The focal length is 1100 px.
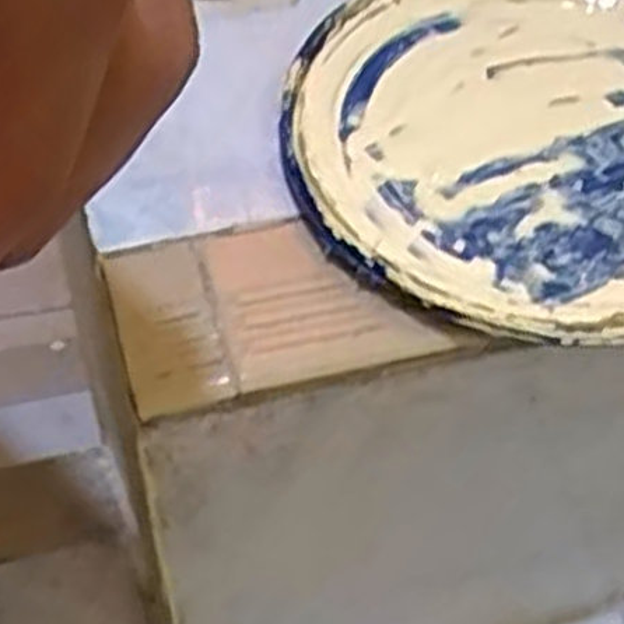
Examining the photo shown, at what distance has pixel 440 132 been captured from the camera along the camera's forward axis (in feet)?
1.264

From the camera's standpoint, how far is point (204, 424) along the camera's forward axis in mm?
334

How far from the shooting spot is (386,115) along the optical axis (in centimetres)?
38.9

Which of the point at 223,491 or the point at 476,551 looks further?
the point at 476,551

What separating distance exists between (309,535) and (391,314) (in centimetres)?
11.6

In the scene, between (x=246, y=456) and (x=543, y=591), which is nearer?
(x=246, y=456)

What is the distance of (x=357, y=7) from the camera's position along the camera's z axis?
0.419m

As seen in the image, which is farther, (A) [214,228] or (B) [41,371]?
(B) [41,371]

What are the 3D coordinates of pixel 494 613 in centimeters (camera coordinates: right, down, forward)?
(9.0, 14.9, 52.7)

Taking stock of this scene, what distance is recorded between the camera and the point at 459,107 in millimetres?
395

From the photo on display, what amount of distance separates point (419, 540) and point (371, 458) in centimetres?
8.1

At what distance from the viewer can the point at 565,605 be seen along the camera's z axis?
0.539m

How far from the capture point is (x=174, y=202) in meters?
0.364

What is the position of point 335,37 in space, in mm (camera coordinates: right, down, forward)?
(9, -98, 410)

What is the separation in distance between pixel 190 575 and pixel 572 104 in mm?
220

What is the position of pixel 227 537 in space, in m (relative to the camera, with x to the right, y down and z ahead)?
(-0.031, 0.082, 0.392)

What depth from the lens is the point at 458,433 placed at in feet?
1.271

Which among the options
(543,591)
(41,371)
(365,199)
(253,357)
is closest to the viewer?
(253,357)

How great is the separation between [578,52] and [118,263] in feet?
0.619

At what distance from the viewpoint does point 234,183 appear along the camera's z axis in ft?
1.229

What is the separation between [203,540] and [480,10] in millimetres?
223

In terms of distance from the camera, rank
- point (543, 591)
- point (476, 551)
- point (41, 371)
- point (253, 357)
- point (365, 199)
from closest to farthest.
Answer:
point (253, 357) → point (365, 199) → point (476, 551) → point (543, 591) → point (41, 371)

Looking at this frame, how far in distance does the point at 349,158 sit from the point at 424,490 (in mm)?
130
